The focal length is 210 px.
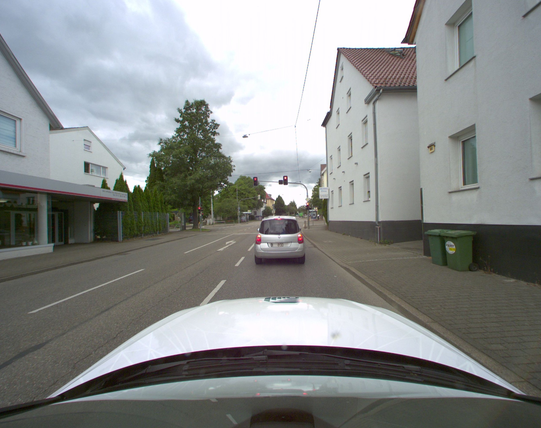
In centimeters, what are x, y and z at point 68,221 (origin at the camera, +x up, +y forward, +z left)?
(-54, 1534, 1395)

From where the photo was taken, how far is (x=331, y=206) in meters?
18.3

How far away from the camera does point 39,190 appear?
388 inches

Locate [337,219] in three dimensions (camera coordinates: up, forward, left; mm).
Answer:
(-468, 16519, -5287)

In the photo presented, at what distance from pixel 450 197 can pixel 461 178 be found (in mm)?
536

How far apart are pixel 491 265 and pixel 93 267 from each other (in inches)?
469

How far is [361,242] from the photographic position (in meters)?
10.4

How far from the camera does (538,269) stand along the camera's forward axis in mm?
3650

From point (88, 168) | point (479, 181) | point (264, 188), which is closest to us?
point (479, 181)

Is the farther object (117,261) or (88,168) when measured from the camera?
(88,168)

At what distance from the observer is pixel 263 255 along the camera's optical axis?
21.6 ft

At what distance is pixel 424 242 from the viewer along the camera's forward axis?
656cm

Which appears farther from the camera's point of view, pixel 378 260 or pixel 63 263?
pixel 63 263

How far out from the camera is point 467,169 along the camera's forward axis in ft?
18.4

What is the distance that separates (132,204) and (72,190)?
540 cm

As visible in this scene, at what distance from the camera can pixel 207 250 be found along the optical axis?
1051 centimetres

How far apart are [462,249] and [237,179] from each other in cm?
7352

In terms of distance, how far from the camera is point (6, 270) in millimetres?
7337

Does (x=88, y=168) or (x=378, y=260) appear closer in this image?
(x=378, y=260)

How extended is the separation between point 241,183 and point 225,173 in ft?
137

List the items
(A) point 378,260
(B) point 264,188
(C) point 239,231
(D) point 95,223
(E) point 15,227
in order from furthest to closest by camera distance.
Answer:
(B) point 264,188
(C) point 239,231
(D) point 95,223
(E) point 15,227
(A) point 378,260

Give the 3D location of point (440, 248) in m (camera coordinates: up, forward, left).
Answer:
(-0.89, 5.39, -4.48)

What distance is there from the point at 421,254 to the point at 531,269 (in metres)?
3.07
